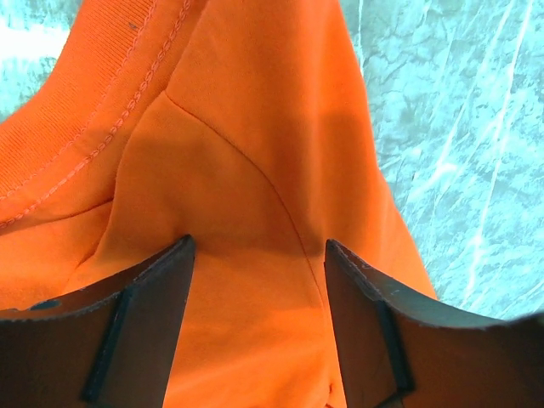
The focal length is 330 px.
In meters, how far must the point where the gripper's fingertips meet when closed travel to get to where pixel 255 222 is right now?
0.011

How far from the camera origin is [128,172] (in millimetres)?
122

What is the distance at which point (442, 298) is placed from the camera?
9.82 inches

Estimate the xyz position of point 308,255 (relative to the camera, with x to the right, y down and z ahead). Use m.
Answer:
(0.018, 0.023, 0.158)

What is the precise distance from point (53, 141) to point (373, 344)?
12.0cm

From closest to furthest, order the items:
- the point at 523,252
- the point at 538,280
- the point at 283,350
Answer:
the point at 283,350 < the point at 523,252 < the point at 538,280

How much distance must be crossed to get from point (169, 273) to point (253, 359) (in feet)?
0.273

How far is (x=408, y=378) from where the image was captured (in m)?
0.062

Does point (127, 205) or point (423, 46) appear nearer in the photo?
point (127, 205)

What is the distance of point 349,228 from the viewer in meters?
0.160

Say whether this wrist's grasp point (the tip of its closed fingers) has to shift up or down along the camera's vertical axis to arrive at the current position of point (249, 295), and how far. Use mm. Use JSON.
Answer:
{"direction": "down", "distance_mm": 25}

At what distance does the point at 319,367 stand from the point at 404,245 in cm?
8.7

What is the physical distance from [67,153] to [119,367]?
0.078m

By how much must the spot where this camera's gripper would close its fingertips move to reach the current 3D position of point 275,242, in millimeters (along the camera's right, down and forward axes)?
(8, -1, 2)

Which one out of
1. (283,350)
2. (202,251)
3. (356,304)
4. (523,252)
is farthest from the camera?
(523,252)

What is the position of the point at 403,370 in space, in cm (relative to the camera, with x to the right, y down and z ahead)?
(2.5, 3.1, 6.2)

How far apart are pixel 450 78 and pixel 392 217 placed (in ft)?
0.251

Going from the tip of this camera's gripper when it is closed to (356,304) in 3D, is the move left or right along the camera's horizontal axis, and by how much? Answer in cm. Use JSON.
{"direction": "right", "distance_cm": 3.0}

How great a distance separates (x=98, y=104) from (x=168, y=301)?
0.241ft

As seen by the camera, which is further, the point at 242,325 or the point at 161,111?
the point at 242,325

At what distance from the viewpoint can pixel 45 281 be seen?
0.419ft

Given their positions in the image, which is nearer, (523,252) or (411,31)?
(411,31)

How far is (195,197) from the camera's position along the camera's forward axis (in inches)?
5.28

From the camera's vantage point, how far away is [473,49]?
16.4 centimetres

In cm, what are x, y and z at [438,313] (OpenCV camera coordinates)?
(3.6, 2.3, 7.1)

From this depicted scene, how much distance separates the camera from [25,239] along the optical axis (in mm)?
122

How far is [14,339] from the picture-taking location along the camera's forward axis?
0.159ft
